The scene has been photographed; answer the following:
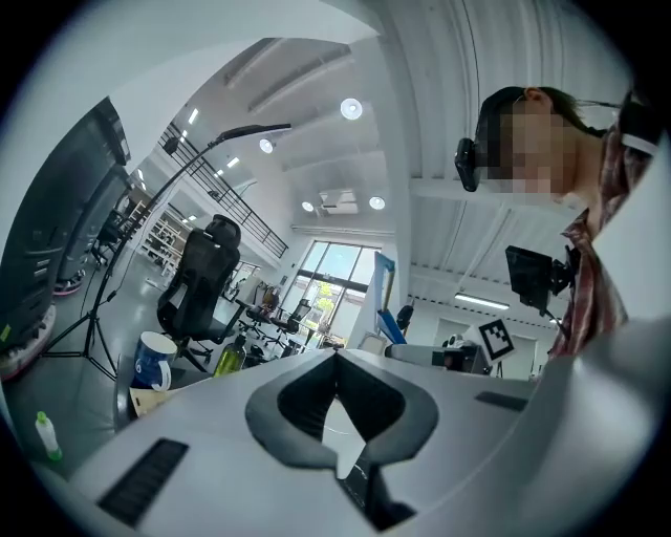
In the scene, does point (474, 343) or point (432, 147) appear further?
point (432, 147)

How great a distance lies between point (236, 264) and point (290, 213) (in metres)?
6.412

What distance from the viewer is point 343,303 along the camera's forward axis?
510.5 cm

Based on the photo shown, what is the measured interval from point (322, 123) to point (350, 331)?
594.3 cm

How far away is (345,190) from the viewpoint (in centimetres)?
466.6

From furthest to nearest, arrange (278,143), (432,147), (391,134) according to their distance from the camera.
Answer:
1. (278,143)
2. (432,147)
3. (391,134)

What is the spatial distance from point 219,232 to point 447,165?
2.076m

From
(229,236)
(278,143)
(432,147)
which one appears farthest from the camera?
(278,143)

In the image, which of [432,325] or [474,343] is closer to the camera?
[474,343]

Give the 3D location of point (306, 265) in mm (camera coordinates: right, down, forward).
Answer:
(-1143, -137, 6014)

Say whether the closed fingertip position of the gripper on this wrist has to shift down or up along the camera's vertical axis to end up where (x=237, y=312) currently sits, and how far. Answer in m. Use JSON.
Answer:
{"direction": "down", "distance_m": 0.265}

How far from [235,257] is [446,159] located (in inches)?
79.41

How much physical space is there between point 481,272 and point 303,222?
605.3 cm

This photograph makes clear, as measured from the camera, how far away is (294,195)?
19.880 ft

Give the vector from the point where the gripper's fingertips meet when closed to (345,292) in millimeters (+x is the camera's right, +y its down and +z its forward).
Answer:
(293, 702, 5106)

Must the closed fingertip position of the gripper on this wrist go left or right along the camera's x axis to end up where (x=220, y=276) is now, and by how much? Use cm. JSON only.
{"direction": "left", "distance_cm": 70.7}

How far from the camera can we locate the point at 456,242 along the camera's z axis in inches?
81.81

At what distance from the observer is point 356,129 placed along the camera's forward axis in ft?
10.041

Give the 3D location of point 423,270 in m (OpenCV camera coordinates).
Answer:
(1.771, 0.013, 3.005)

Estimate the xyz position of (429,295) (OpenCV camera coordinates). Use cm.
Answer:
(260.4, 72.5, 404.5)

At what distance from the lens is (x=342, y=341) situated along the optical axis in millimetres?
4586

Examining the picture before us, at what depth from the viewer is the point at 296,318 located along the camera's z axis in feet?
10.609

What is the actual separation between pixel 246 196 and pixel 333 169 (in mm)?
3124

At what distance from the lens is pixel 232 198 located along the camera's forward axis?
14.976 ft

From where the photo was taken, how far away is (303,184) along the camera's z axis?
532.7 cm

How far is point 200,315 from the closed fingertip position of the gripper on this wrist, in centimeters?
110.1

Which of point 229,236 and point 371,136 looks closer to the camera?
point 229,236
